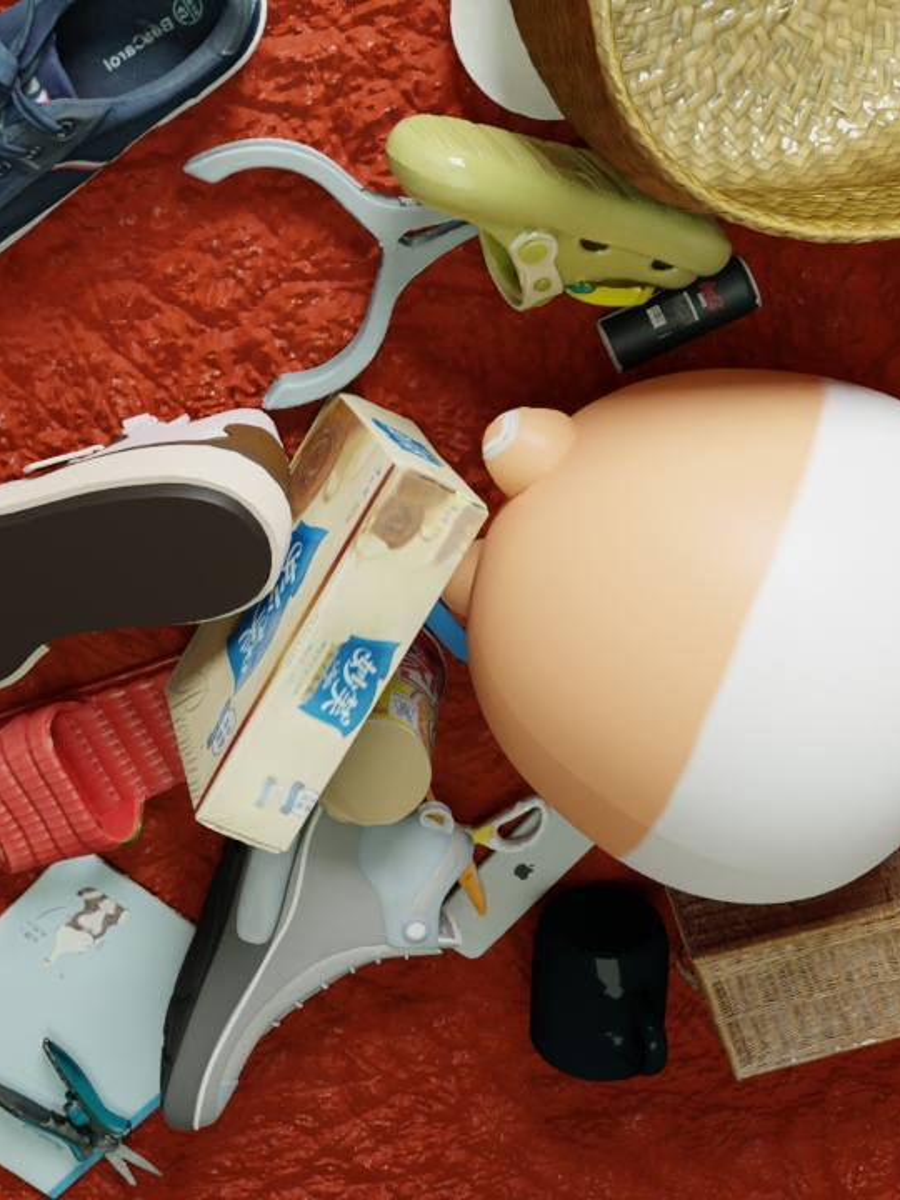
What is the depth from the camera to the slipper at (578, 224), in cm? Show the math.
Opposite edges: (397, 124), (687, 285)
Physical size parallel to the image plane ≈ 16.2 cm
Size in the image = √((687 − 397)² + (285 − 124)²) = 332 px
Focal length ≈ 1530 px
Depth = focal length × physical size ÷ size in the image = 1530 × 16.2 ÷ 332 = 74.7 cm
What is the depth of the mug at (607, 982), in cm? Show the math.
Opposite edges: (599, 883), (599, 1081)
Physical size parallel to the image plane ≈ 12.3 cm
Size in the image = 1081 − 883 = 198 px
Depth = focal length × physical size ÷ size in the image = 1530 × 12.3 ÷ 198 = 95.0 cm
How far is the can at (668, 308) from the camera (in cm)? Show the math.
Opposite edges: (605, 348), (753, 278)
Physical size parallel to the image plane ≈ 8.7 cm
Size in the image = √((753 − 605)² + (348 − 278)²) = 164 px
Depth = focal length × physical size ÷ size in the image = 1530 × 8.7 ÷ 164 = 81.2 cm
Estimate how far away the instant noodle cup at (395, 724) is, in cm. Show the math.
Opposite edges: (439, 642), (334, 818)
Physical size parallel to the image plane ≈ 11.7 cm
Size in the image = √((439 − 334)² + (818 − 642)²) = 205 px
Depth = focal length × physical size ÷ size in the image = 1530 × 11.7 ÷ 205 = 87.3 cm
